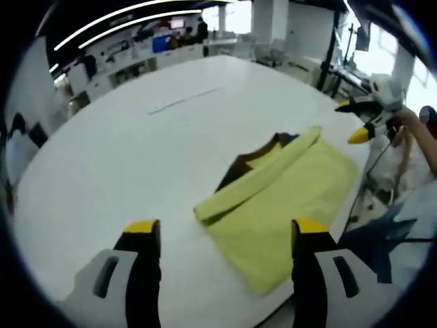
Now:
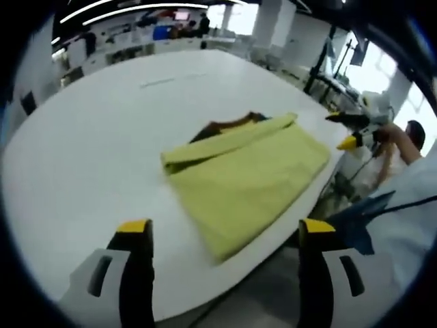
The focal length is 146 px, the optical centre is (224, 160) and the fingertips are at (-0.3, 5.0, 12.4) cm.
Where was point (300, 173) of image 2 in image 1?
[331, 198]
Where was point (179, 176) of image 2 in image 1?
[217, 227]
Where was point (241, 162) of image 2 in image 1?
[275, 201]
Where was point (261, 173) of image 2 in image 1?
[295, 209]
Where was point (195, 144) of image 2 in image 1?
[226, 190]
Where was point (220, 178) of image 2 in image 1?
[256, 223]
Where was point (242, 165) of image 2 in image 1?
[276, 203]
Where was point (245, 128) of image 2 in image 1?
[273, 156]
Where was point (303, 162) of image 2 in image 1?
[333, 184]
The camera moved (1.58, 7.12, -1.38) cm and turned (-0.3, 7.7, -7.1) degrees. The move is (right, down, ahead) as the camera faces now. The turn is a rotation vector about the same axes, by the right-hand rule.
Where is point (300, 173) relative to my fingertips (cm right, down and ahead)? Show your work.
Match in image 1: (331, 198)
Lens distortion: too large to triangulate
Depth by eye ≈ 25.6 cm
Right of the camera ≈ 14.8 cm
Down from the camera ≈ 2.6 cm
From the fingertips = (right, down, depth) − fingertips = (14.8, 2.6, 25.6) − (-0.3, 5.0, 12.4) = (15.1, -2.4, 13.2) cm
Between the fingers? no
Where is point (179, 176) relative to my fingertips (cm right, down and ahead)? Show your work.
Match in image 1: (217, 227)
Lens distortion: too large to triangulate
Depth by eye ≈ 21.2 cm
Right of the camera ≈ -6.7 cm
Down from the camera ≈ 2.4 cm
From the fingertips = (right, down, depth) − fingertips = (-6.7, 2.4, 21.2) − (-0.3, 5.0, 12.4) = (-6.4, -2.6, 8.8) cm
Between the fingers? no
